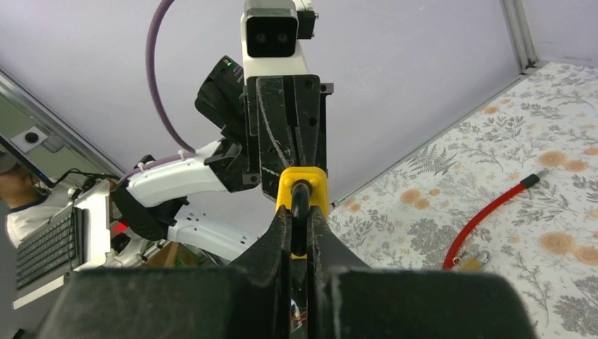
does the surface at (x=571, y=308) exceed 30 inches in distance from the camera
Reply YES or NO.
NO

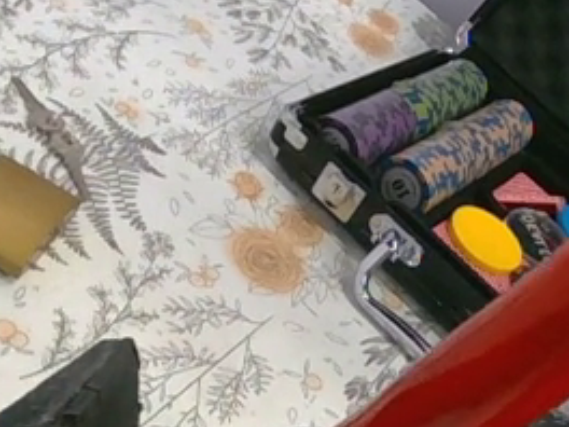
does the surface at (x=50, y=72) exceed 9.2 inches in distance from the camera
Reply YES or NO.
YES

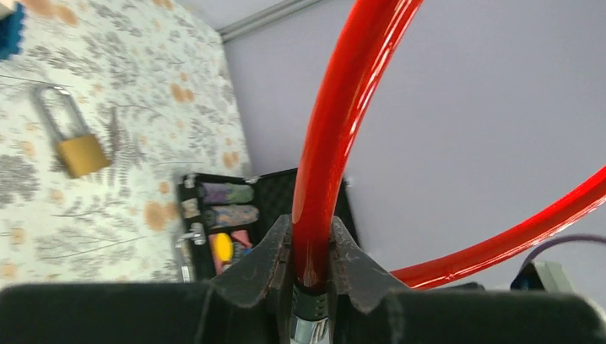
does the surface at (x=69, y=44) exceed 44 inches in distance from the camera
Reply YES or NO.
NO

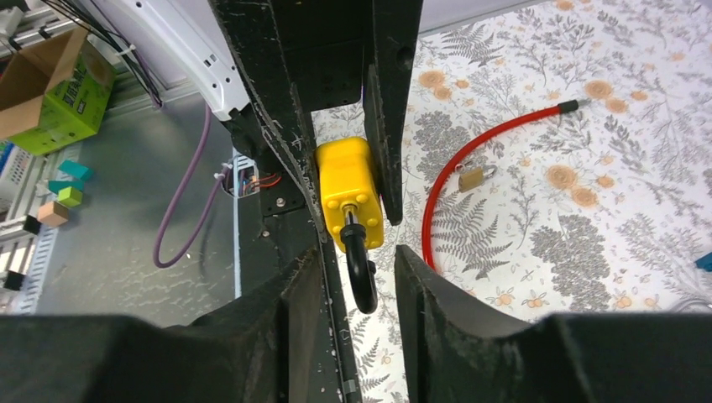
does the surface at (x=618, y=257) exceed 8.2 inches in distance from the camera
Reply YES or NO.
YES

